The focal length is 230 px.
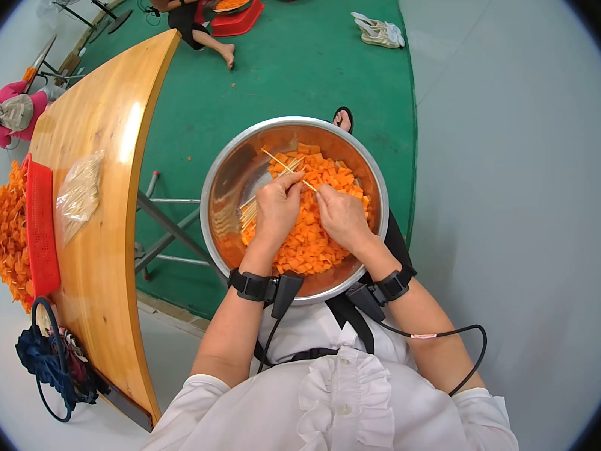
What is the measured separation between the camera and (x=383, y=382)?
16.7 centimetres

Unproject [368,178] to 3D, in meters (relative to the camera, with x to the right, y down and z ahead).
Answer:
(0.115, -0.079, 0.373)

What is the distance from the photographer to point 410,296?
0.30 metres

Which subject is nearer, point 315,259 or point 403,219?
point 315,259

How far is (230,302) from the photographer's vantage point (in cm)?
29.2

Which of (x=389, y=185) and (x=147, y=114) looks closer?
(x=147, y=114)

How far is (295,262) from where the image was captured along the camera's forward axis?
408mm

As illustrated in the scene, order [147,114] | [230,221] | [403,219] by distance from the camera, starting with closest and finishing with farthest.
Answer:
[147,114] < [230,221] < [403,219]

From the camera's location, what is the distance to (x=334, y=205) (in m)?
0.32

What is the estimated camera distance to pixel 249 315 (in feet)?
0.96

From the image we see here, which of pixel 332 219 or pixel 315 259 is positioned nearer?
pixel 332 219

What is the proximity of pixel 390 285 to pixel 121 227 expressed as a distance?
0.38 metres

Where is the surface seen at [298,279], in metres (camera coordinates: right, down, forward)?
(-0.002, 0.075, 0.315)

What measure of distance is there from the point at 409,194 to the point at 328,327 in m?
0.78

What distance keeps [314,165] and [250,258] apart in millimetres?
208

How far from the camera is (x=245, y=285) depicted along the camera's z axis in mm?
291

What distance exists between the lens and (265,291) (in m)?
0.31

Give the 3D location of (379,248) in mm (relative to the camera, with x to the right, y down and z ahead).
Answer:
(112, 33, 317)

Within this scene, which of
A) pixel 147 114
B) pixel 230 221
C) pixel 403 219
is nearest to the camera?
pixel 147 114

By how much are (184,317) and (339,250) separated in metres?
0.85

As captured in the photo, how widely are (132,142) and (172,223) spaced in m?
0.38

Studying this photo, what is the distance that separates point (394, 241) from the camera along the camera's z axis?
0.45 metres

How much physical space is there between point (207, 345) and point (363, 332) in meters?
0.24
